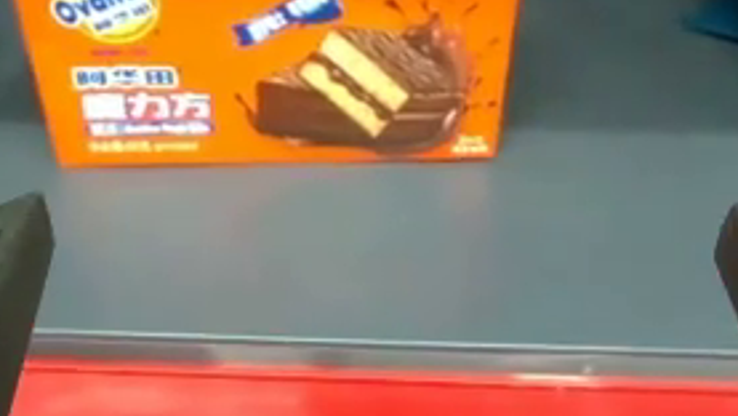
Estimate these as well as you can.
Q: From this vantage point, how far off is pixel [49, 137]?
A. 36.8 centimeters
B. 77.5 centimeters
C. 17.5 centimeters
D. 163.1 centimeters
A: A.
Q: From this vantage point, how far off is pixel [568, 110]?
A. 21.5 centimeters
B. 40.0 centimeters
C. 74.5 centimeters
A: B.
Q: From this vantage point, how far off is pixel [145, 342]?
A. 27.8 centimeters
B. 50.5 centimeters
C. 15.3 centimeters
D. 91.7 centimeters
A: A.
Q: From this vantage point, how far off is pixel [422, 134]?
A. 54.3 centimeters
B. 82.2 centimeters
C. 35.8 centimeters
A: C.
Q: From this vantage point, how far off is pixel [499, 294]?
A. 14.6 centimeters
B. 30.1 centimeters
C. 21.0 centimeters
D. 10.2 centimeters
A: B.
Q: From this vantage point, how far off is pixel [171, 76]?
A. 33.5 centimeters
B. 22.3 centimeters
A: A.
